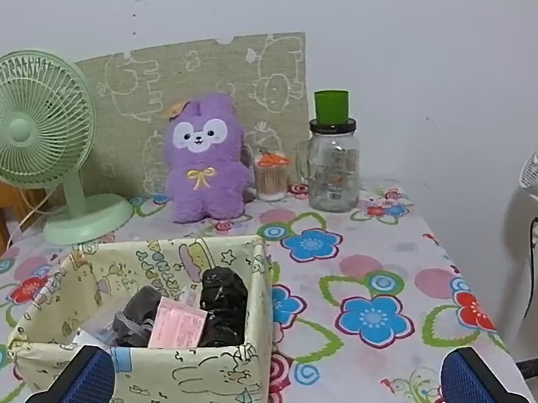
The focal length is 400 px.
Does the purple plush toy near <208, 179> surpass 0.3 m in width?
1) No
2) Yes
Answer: 1) No
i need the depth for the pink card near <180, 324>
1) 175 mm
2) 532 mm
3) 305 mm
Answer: 3) 305 mm
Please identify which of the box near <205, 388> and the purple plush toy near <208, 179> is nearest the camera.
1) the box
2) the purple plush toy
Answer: 1) the box
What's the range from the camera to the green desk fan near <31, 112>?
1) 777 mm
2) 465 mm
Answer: 2) 465 mm
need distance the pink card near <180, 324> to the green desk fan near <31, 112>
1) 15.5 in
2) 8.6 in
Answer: 1) 15.5 in
